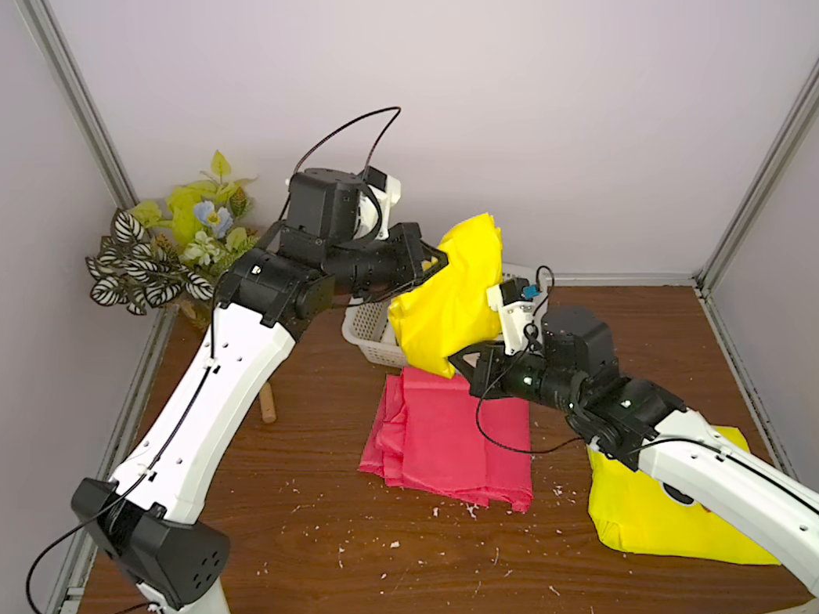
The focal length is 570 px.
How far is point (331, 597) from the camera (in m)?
0.830
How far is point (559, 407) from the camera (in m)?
0.629
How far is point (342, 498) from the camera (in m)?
0.925
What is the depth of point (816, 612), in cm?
50.9
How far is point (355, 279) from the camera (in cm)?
58.8
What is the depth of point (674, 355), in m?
1.110
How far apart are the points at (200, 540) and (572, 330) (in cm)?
40.9
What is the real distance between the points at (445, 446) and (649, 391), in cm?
42.7
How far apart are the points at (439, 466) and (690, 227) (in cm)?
71.5
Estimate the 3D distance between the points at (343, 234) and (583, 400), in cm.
29.8
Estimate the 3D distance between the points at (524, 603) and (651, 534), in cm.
23.2
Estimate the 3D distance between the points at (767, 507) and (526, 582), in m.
0.456
